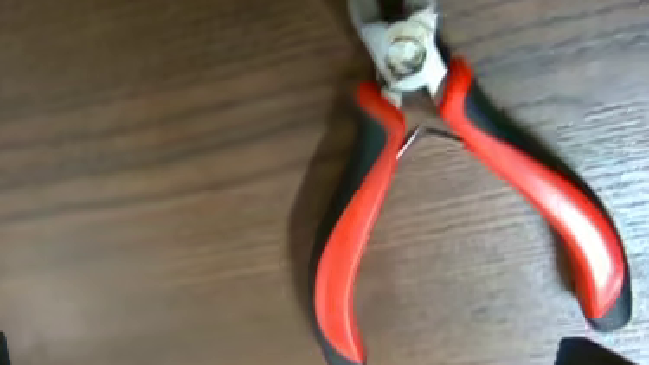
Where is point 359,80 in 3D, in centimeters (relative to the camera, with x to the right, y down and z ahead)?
(0.8, -2.4, 13.0)

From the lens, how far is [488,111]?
12.7cm

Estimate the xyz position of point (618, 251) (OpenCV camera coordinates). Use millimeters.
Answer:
(68, 16, 137)

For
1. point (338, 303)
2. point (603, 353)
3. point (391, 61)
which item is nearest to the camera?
point (603, 353)

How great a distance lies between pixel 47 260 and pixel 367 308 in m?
0.092

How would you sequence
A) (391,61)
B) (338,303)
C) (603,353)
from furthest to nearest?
(338,303) > (391,61) > (603,353)

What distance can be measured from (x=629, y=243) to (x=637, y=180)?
1.8 cm

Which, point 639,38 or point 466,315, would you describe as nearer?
point 639,38

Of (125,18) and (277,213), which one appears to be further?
(277,213)

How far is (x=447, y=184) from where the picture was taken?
143 millimetres

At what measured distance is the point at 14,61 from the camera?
12.9cm

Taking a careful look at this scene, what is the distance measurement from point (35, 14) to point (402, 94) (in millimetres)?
87

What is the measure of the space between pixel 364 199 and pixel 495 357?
0.072m

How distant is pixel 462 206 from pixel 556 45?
1.73 inches

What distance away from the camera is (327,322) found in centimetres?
14.7

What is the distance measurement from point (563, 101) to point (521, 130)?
1.1 cm

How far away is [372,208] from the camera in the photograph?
0.132 m

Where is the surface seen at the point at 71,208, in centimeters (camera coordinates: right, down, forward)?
(-6.9, 0.7, 14.8)

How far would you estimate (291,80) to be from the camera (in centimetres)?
13.1

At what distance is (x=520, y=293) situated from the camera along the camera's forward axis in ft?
0.517

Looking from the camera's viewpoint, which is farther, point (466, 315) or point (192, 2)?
point (466, 315)

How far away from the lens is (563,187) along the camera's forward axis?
13.0cm

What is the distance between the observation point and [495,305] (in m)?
0.160
